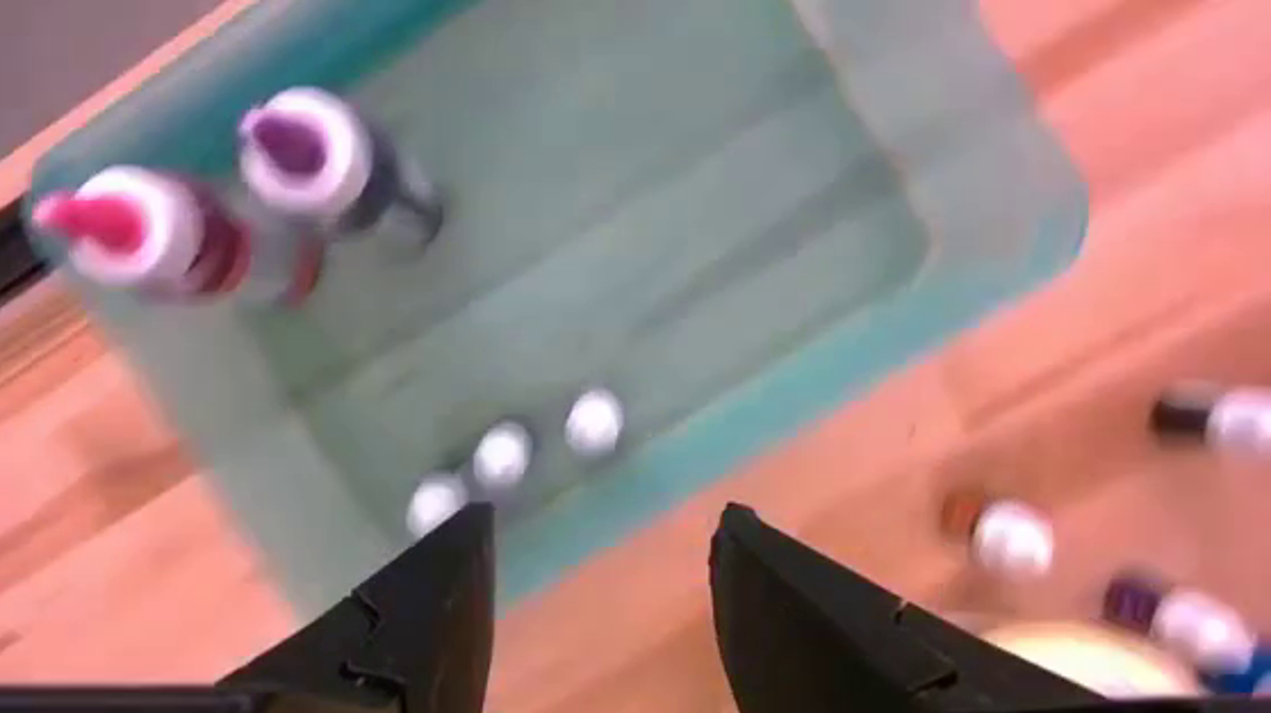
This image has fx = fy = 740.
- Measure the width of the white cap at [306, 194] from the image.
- 3.0 cm
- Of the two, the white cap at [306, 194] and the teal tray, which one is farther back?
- the teal tray
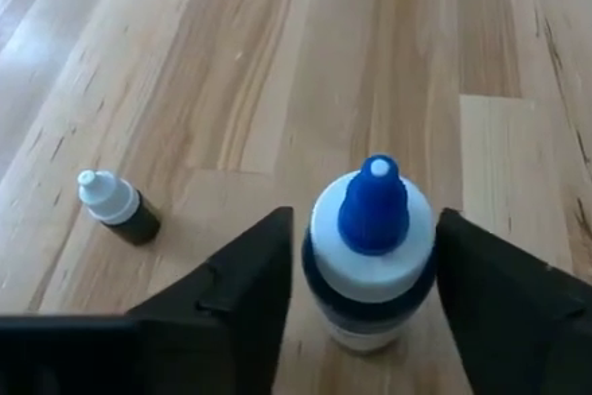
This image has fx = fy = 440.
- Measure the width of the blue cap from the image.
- 1.3 cm
